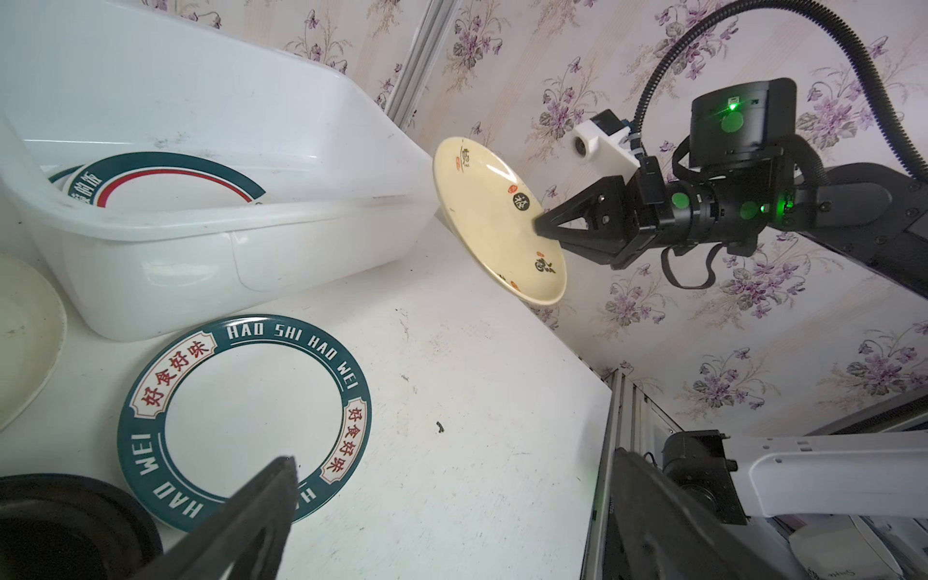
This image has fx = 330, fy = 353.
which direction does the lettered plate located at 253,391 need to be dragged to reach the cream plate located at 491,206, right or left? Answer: Right
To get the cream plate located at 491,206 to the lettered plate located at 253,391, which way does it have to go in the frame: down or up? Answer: Down
